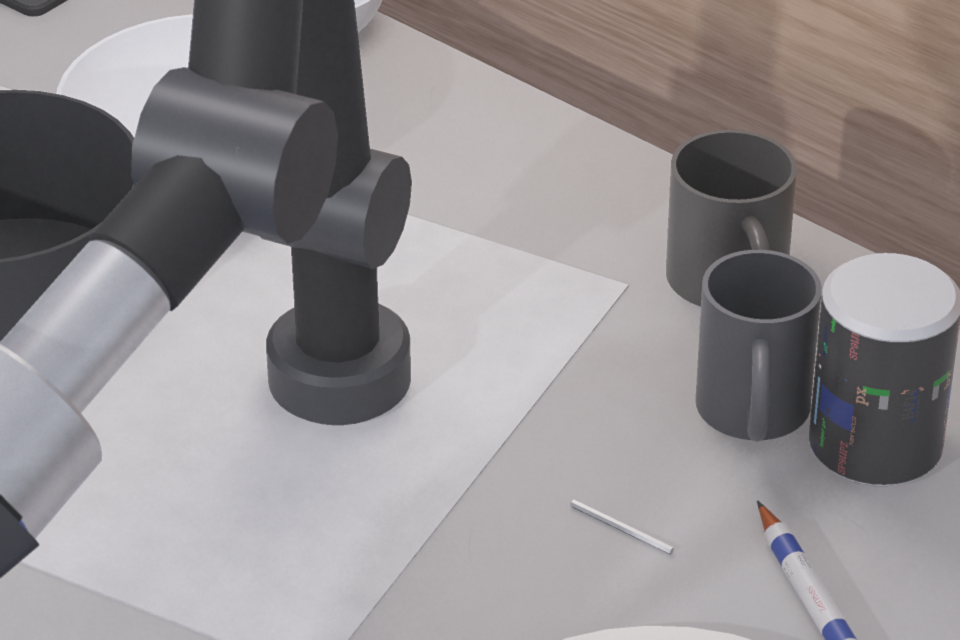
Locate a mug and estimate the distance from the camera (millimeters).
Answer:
(757, 355), 1493 millimeters

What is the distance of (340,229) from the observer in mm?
1475

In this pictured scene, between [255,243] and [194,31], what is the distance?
19.39 inches

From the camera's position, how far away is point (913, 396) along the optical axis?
147.7 cm

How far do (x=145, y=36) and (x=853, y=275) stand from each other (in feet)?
1.750

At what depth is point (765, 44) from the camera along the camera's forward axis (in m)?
1.805

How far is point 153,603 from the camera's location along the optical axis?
1450 millimetres

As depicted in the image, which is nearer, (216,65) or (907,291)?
(216,65)

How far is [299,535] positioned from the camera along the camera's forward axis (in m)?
1.490

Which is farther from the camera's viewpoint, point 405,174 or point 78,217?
point 78,217

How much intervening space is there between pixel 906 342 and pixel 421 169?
41.2 centimetres

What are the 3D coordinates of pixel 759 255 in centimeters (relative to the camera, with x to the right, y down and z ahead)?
(15.5, -3.6, 154.8)

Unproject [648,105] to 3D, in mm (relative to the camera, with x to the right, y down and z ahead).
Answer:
(116, -147, 1910)

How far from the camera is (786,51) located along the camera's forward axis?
5.891ft

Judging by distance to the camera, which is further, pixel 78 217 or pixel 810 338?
pixel 78 217

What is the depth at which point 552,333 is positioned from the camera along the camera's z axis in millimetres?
1623

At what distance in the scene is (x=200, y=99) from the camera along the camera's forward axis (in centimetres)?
117.3

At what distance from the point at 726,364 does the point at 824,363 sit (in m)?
0.060
